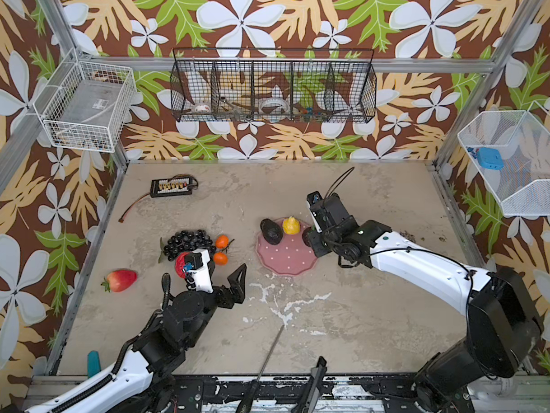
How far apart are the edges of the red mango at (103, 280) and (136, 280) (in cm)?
8.4
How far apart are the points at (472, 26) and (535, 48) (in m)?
0.16
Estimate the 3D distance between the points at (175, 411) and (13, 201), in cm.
58.1
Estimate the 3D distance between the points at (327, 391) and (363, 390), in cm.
8.3
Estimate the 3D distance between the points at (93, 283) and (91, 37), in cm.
68.0
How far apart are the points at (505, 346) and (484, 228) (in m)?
0.70
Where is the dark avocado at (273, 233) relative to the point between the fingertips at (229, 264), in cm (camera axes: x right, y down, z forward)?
11.2, -5.4, 16.3
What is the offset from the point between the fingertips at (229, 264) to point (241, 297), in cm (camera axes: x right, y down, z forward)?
3.6, 5.6, -7.8
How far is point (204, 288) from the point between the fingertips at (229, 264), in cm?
11.2
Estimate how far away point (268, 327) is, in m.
0.86
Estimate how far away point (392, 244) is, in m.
0.58
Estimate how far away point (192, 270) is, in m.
0.68
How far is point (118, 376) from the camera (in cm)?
54.2
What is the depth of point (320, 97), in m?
1.01
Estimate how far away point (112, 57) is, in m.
0.94
